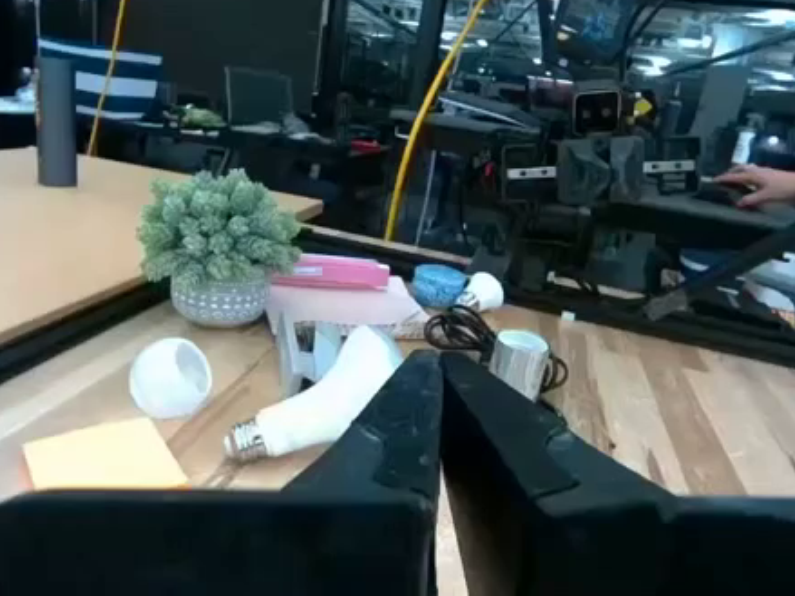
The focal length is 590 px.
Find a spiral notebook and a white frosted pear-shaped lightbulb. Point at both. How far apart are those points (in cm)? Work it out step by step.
Spiral notebook: pixel (384, 308), depth: about 64.3 cm
White frosted pear-shaped lightbulb: pixel (306, 421), depth: about 38.2 cm
Offset across the image: about 8.2 cm
Depth offset = 64.3 - 38.2 = 26.1 cm
Total distance = sqrt(offset across the image^2 + depth offset^2) = sqrt(8.2^2 + 26.1^2) = 27.4 cm
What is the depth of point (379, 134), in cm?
257.3
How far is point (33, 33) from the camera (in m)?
3.497
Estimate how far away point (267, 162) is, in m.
2.562
